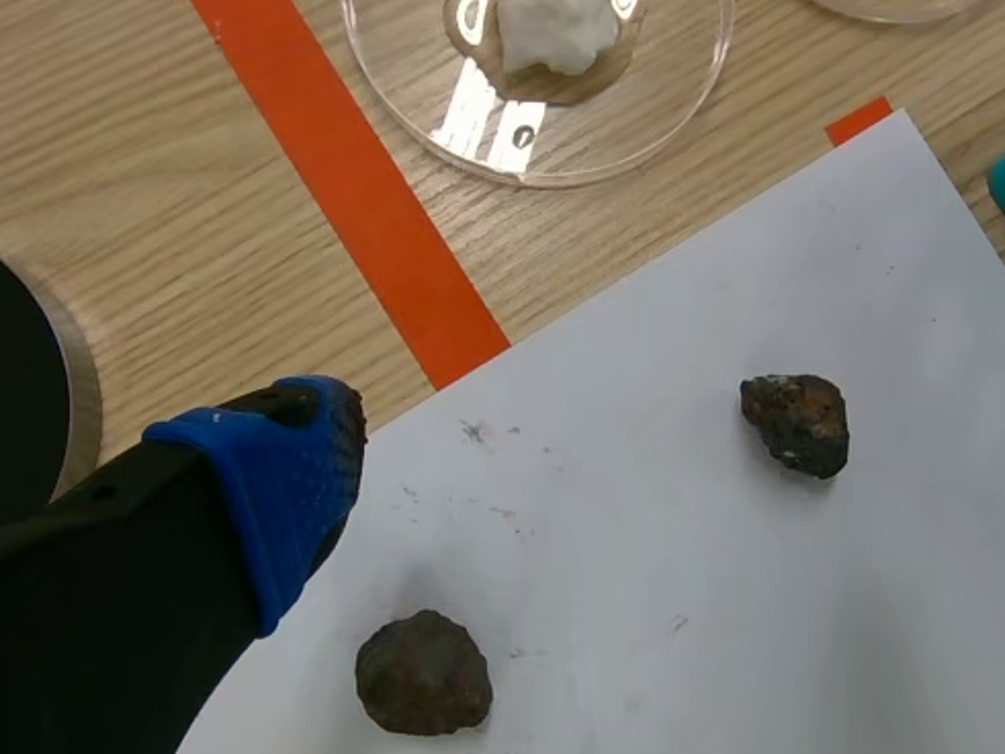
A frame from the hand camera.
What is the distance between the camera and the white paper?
approximately 18.6 cm
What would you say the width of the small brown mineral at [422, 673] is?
approximately 2.6 cm
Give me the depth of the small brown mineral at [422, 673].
approximately 15.8 cm
